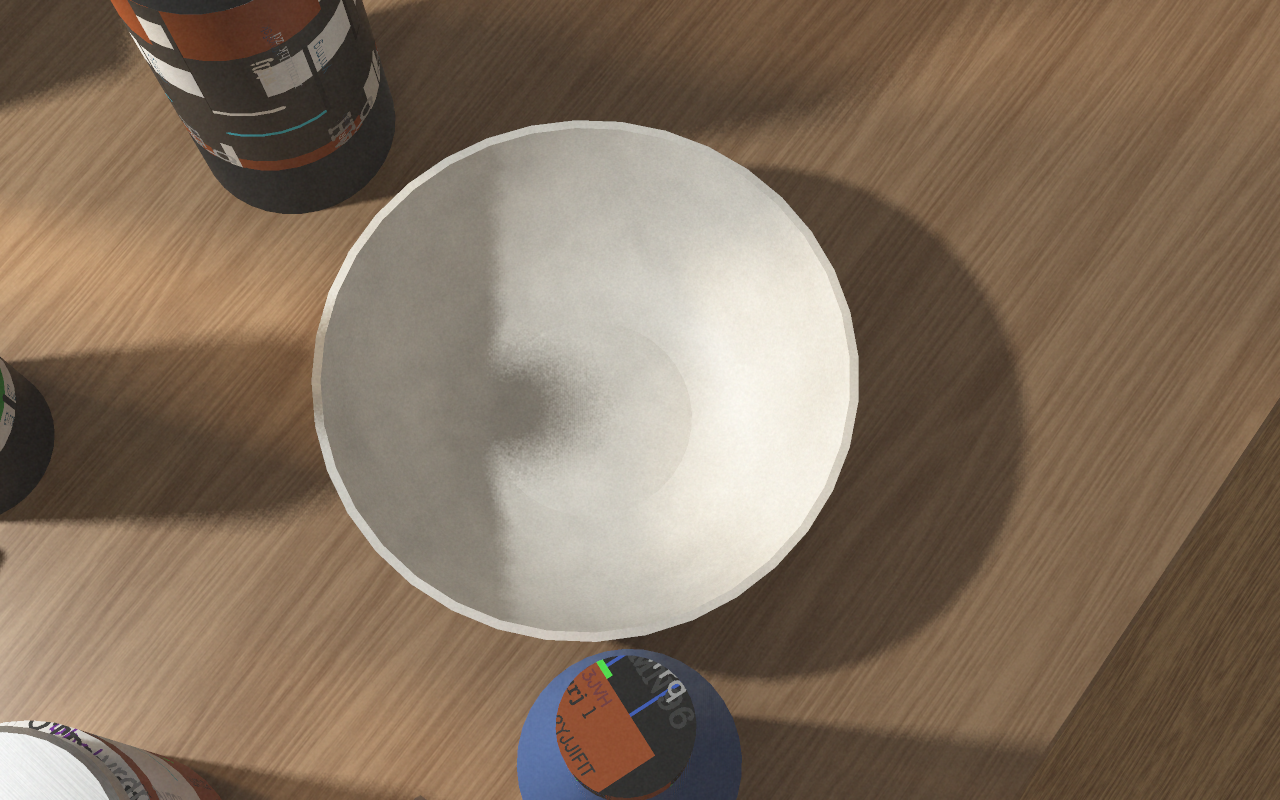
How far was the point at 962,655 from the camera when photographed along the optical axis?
590 millimetres

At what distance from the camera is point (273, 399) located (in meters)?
0.618

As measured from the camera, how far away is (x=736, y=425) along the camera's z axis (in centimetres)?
60.5

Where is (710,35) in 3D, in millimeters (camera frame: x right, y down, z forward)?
(28, -144, 661)

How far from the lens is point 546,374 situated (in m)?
0.616

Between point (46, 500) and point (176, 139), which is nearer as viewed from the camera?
point (46, 500)

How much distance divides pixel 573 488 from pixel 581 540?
20mm

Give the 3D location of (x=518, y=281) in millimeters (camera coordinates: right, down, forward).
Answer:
(-45, -44, 618)

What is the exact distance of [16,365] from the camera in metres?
0.622

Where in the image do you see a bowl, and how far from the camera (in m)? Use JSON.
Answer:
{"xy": [585, 381], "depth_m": 0.615}

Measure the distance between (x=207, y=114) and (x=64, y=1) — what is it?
14.7cm

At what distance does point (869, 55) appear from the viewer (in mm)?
658

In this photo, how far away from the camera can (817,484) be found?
554mm

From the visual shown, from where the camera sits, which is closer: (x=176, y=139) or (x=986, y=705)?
(x=986, y=705)

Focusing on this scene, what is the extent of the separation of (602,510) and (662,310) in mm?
79

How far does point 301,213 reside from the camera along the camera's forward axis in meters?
0.639

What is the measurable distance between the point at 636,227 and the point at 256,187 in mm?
142

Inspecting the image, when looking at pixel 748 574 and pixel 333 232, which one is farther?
pixel 333 232
